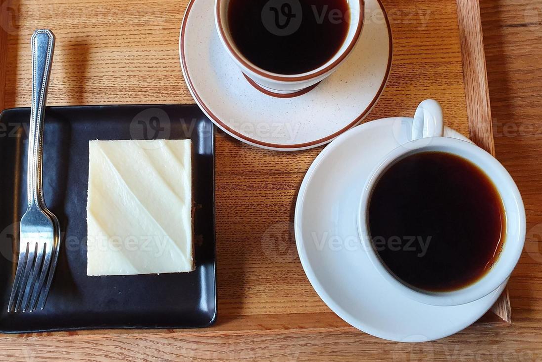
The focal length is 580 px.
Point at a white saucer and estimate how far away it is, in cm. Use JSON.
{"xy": [345, 249], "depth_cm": 37.4}
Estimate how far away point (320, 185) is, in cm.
37.6
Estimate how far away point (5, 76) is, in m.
0.43
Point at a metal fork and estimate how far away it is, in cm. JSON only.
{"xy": [37, 210], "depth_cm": 39.4}
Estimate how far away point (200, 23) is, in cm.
40.3
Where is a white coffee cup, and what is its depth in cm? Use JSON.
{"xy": [499, 179], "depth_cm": 33.7}
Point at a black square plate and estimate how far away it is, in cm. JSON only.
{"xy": [72, 215], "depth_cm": 40.5}
